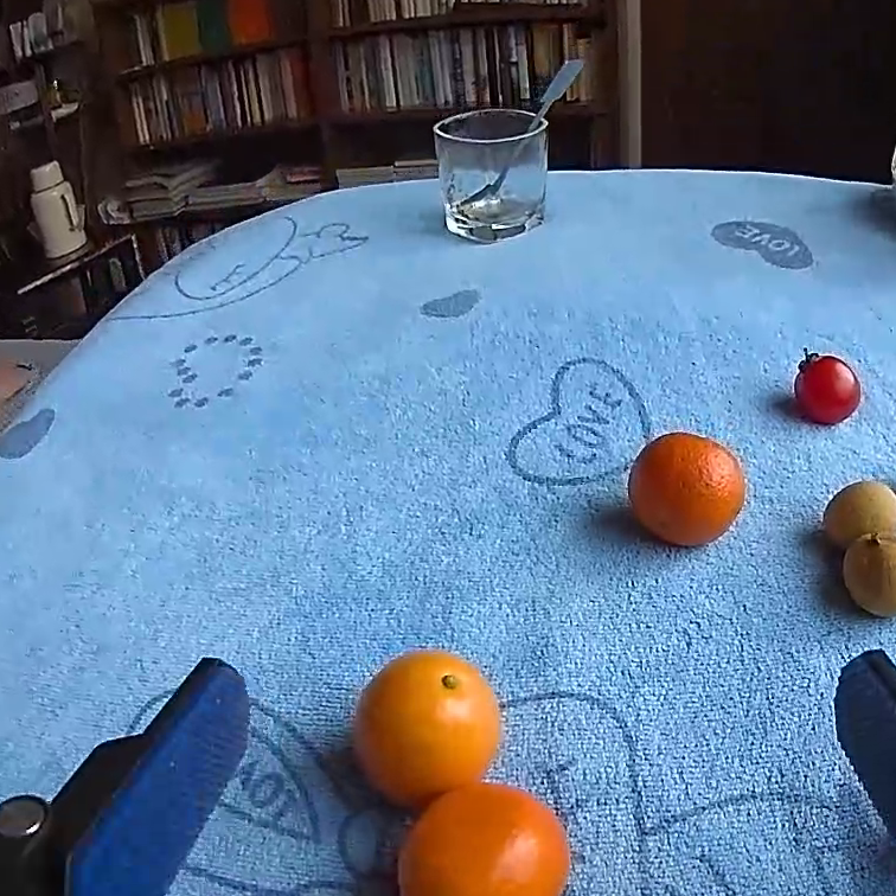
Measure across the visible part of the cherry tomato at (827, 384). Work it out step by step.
Real size ≈ 3.1 cm
Edge pixels: (827, 353), (827, 426)
Apparent size = 426 − 353 = 73 px
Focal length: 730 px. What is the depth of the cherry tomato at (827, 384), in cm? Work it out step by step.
Depth = focal length × real size / apparent size = 730 × 3.1 / 73 = 31.0 cm
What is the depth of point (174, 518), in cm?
25.6
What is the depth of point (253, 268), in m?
0.437
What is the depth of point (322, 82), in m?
1.799
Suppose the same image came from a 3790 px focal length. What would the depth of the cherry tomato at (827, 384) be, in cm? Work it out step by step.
Depth = focal length × real size / apparent size = 3790 × 3.1 / 73 = 160.9 cm
